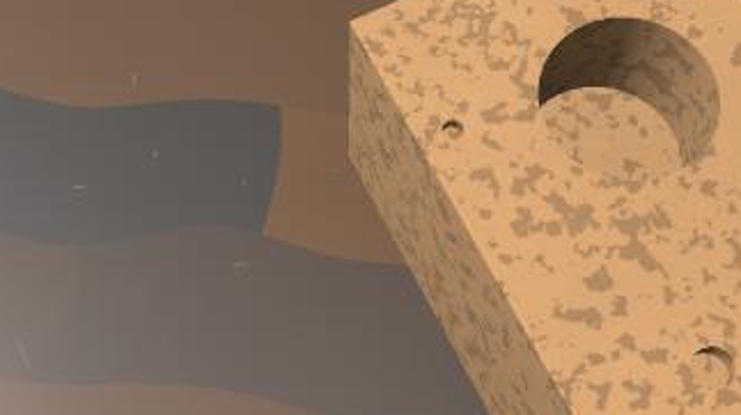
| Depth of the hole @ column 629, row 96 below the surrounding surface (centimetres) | 3 |
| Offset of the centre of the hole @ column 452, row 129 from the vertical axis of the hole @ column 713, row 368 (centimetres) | 7 |
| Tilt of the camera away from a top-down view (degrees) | 23 |
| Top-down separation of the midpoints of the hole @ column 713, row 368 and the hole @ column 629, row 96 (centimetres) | 6 |
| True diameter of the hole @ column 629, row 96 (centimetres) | 4 |
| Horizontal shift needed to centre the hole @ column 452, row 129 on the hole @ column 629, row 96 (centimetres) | 4 |
